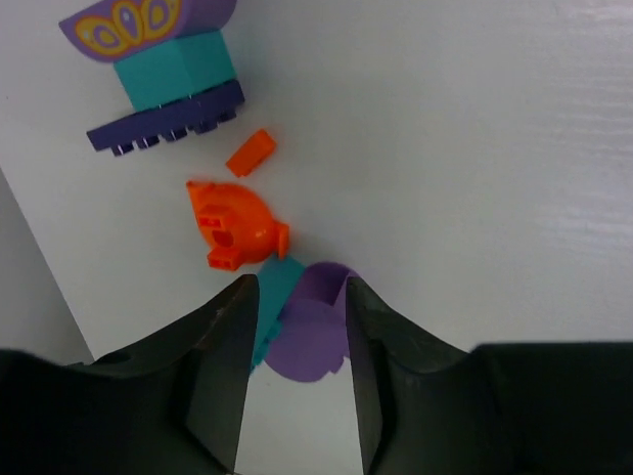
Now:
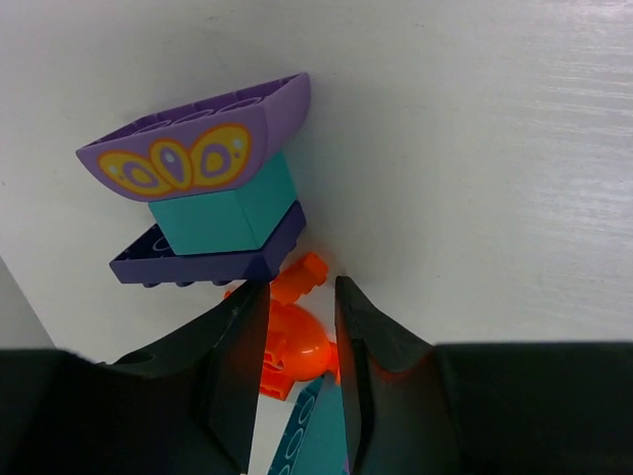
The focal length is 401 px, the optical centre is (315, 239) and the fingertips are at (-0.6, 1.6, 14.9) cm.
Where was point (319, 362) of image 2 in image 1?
[266, 240]
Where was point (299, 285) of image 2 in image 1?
[248, 157]
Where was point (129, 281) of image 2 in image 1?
[102, 146]
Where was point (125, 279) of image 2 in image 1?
[99, 146]
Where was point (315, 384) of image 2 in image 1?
[266, 265]
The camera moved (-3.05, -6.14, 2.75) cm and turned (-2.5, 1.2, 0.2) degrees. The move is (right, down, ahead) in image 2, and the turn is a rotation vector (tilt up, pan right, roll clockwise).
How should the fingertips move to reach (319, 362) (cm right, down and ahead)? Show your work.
Match in image 1: (266, 240)
Lens distortion: small
With the camera's turn undone = (266, 240) rotated by (2.5, -1.2, -0.2) degrees = (257, 223)
Disparity in y = 223 − 362 = -139 px
Pixels from centre = 223 − 239 = -16 px
Depth = (focal length × move down − pixels from centre × move ahead) / disparity = (401 × (-6.14) − (-16) × 2.75) / (-139) = (-2462.14 − (-44)) / (-139) = -2418.14 / (-139) = 17.4 cm
Right of the camera = (x − centre x) × depth / focal length = (319 − 315) × 17.4 / 401 = 0.2 cm
Down from the camera = (y − centre y) × depth / focal length = (362 − 239) × 17.4 / 401 = 5.3 cm
Offset = (right, down, depth) − fingertips = (0.2, 5.3, 17.4) − (-0.6, 1.6, 14.9) = (0.8, 3.7, 2.5) cm
If I closed now, would that point be between the fingertips? no
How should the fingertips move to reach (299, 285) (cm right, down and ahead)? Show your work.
Match in image 1: (248, 157)
Lens distortion: small
With the camera's turn undone = (248, 157) rotated by (2.5, -1.2, -0.2) degrees = (238, 139)
Disparity in y = 139 − 285 = -146 px
Pixels from centre = 139 − 239 = -100 px
Depth = (focal length × move down − pixels from centre × move ahead) / disparity = (401 × (-6.14) − (-100) × 2.75) / (-146) = (-2462.14 − (-275)) / (-146) = -2187.14 / (-146) = 15.0 cm
Right of the camera = (x − centre x) × depth / focal length = (299 − 315) × 15.0 / 401 = -0.6 cm
Down from the camera = (y − centre y) × depth / focal length = (285 − 239) × 15.0 / 401 = 1.7 cm
Offset = (right, down, depth) − fingertips = (-0.6, 1.7, 15.0) − (-0.6, 1.6, 14.9) = (0.0, 0.1, 0.1) cm
If I closed now, would that point be between the fingertips? yes
